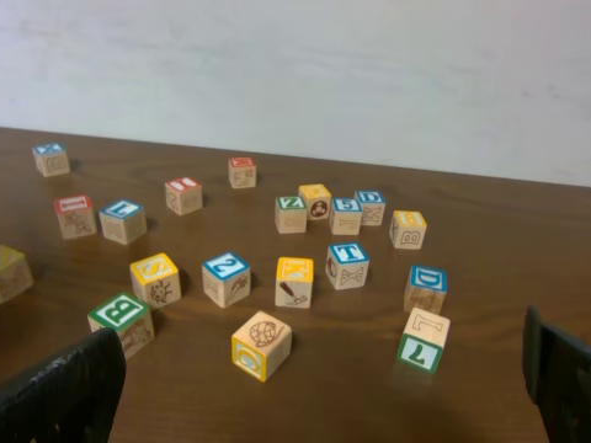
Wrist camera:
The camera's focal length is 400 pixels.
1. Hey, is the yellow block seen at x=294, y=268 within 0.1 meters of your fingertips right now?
no
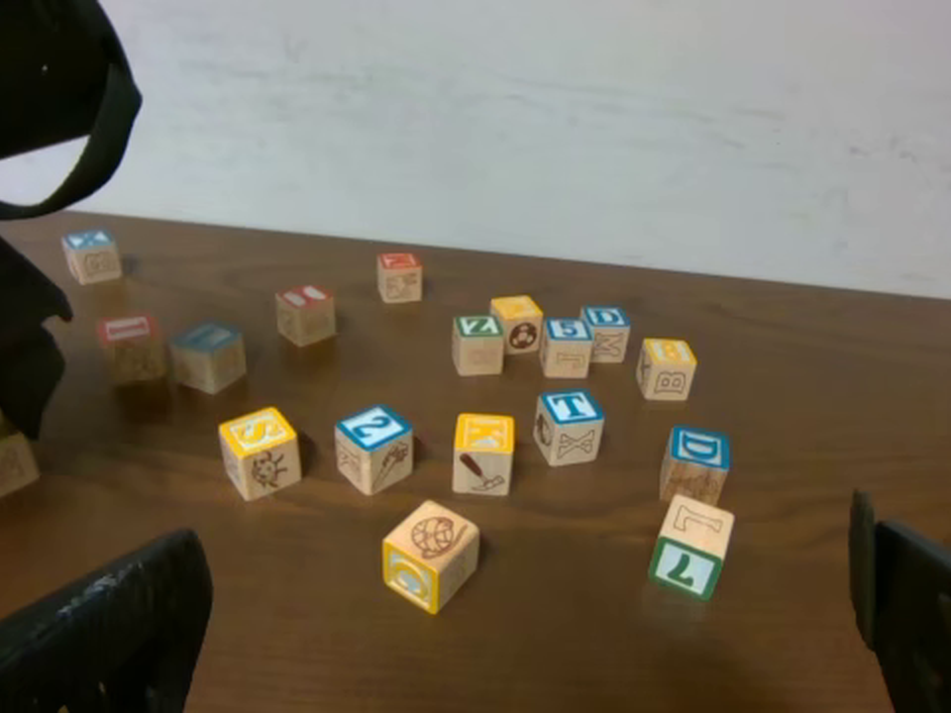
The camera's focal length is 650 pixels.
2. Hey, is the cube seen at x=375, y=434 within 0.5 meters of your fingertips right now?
yes
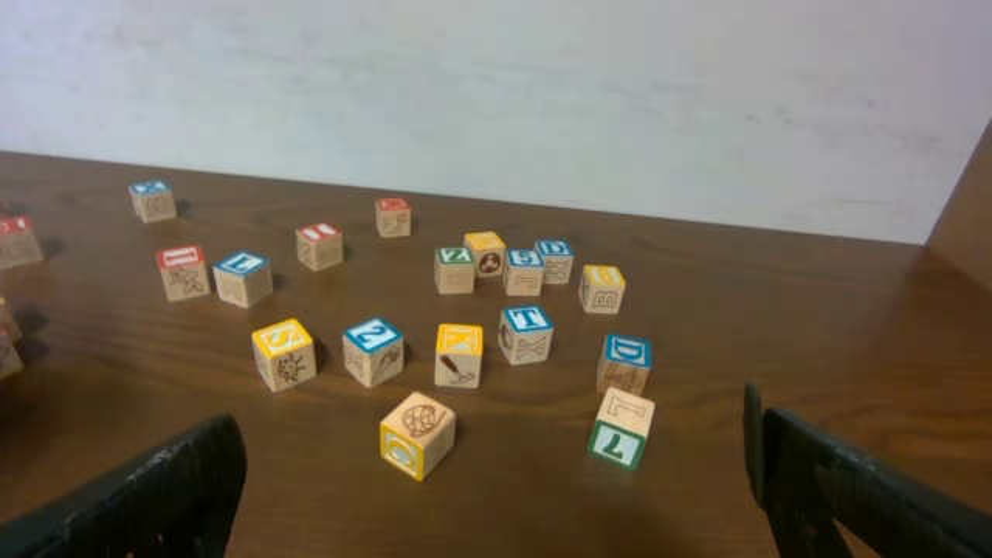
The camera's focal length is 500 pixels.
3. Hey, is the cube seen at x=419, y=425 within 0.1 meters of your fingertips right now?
no
